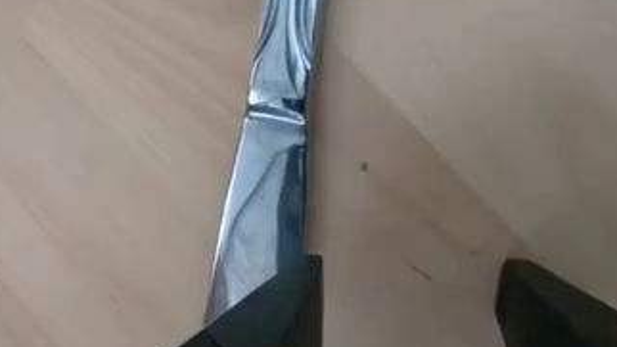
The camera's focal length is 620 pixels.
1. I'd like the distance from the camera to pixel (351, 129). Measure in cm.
Roughly 11.1 centimetres.
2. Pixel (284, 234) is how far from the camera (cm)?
11.6 centimetres.
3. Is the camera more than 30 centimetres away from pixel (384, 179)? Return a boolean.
False
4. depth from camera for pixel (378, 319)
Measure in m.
Roughly 0.115 metres from the viewpoint.
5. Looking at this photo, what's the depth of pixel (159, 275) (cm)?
Its depth is about 13.0 centimetres.
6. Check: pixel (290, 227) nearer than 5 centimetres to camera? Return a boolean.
False
